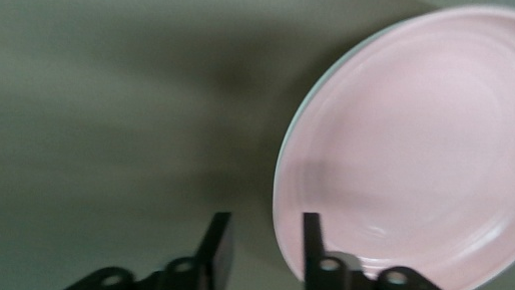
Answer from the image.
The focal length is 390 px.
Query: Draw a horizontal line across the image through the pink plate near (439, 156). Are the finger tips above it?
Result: no
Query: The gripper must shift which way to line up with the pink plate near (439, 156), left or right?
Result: right
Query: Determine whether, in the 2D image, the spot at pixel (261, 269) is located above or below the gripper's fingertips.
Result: below
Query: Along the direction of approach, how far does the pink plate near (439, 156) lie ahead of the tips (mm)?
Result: about 83 mm
